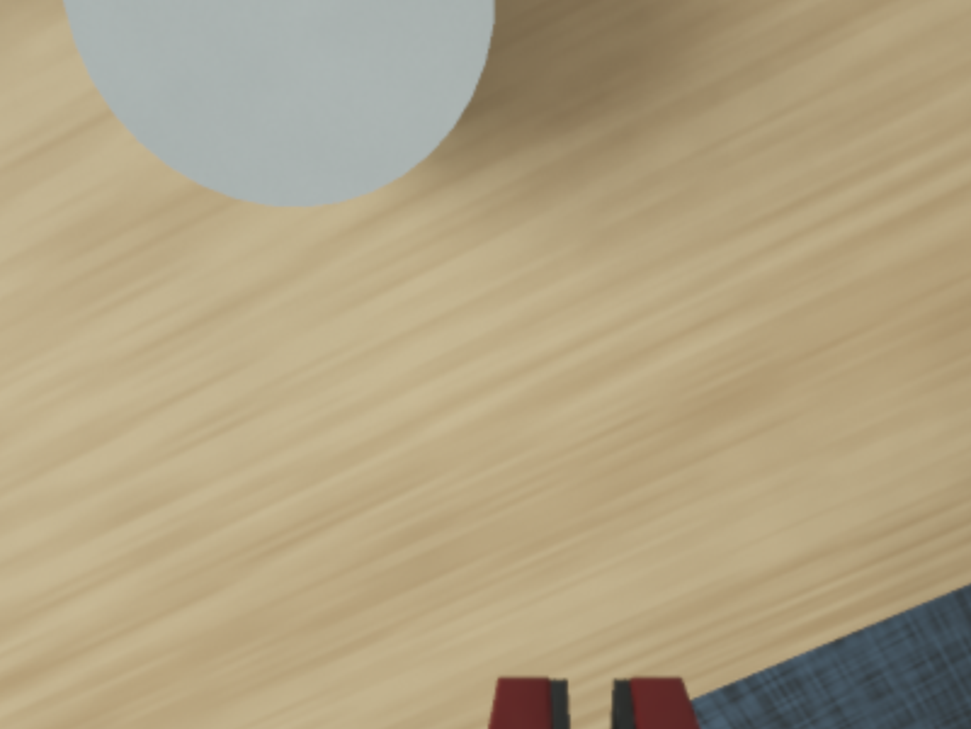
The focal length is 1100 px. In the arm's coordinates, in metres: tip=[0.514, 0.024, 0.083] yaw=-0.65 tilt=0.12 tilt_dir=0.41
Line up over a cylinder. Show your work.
Cylinder: at (285, 64)
Spot straight below the gripper: (531, 401)
Gap right in the image ≈ -0.041 m
Gap up in the image ≈ 0.078 m
Image right, in the arm's axes = (cos(yaw), sin(yaw)) = (cos(-0.65), sin(-0.65)) = (0.796, -0.605)
Image up, in the arm's axes = (-sin(yaw), cos(yaw)) = (0.605, 0.796)
Move = gap right × image right + gap up × image up = -0.041 × (0.796, -0.605) + 0.078 × (0.605, 0.796) = (0.015, 0.087) m
New position = tip + move = (0.514, 0.024) + (0.015, 0.087) = (0.529, 0.111) m
Distance to move = √(0.015² + 0.087²) = 0.088 m
Lined up before moving (within 0.02 m)? 0.088 ≥ 0.02, so no
